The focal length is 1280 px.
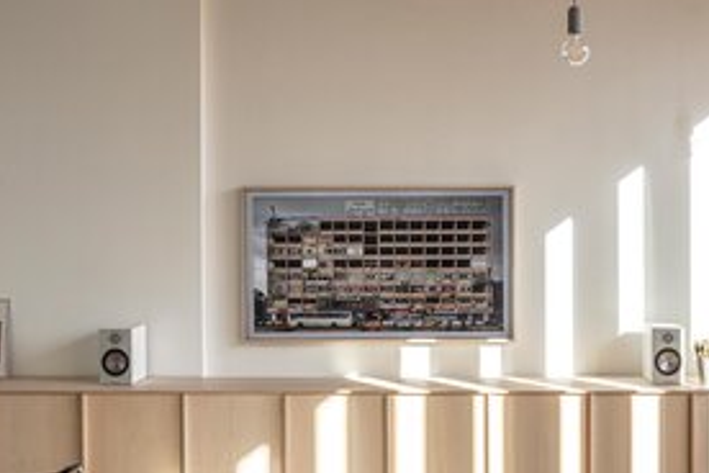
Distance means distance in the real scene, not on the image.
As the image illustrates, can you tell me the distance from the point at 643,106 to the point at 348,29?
1.65m

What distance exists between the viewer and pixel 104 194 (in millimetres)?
6935

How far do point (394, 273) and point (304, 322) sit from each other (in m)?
0.55

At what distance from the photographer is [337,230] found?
691cm

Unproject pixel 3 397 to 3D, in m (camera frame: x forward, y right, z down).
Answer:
(6.51, -1.76, 0.81)

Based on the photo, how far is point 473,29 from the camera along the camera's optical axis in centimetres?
689

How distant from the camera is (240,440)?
6.42 meters

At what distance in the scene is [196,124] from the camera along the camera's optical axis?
22.6ft

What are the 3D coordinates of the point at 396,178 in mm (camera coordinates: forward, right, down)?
(6902, 231, -313)

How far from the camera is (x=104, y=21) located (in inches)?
272

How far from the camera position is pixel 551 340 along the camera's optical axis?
687 centimetres

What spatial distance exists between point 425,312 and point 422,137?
0.95 m

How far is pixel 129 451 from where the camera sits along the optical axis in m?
6.45

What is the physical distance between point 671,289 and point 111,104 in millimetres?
3180

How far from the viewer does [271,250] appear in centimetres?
694

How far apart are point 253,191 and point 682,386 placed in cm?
248

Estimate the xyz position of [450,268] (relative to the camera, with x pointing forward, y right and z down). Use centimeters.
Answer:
(688, 52, 17)

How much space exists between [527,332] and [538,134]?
1074 millimetres
